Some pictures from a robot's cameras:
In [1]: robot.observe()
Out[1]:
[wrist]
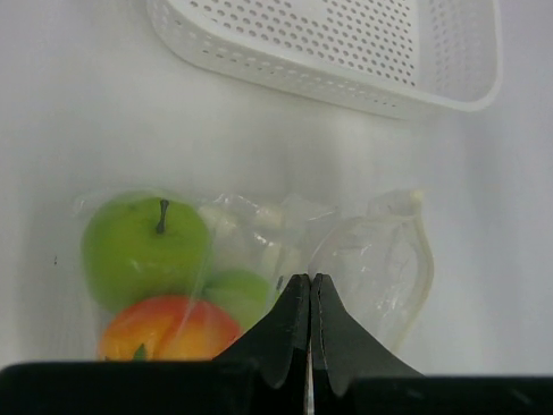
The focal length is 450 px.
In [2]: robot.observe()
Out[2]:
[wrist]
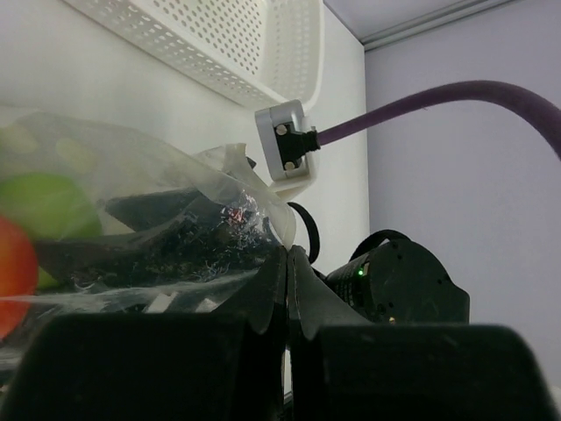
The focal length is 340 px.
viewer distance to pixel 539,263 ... 62.7 centimetres.
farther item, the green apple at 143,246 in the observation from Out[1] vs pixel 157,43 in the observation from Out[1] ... Pixel 157,43 in the observation from Out[1].
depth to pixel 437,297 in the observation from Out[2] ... 17.0 centimetres.
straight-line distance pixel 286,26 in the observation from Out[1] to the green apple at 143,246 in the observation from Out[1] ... 25.9 centimetres.
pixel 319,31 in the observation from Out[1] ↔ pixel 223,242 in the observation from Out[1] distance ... 23.1 centimetres.
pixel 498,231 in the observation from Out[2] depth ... 67.1 centimetres.
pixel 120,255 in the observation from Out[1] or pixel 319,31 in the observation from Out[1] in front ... Pixel 120,255 in the observation from Out[1].
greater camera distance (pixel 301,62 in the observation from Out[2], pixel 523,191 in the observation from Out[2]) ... Pixel 523,191 in the observation from Out[2].
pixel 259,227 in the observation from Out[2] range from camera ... 16.4 centimetres.
